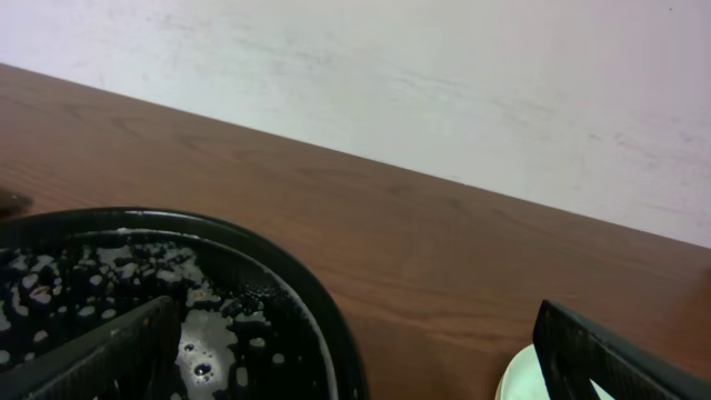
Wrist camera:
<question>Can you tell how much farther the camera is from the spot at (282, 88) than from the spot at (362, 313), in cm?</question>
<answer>26.6 cm.</answer>
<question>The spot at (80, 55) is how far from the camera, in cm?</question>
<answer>Depth: 62.2 cm.</answer>
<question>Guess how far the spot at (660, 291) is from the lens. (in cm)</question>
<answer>45.6 cm from the camera.</answer>
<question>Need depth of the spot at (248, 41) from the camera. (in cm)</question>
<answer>The camera is 56.3 cm from the spot at (248, 41).</answer>
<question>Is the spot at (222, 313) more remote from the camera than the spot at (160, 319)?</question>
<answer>Yep</answer>
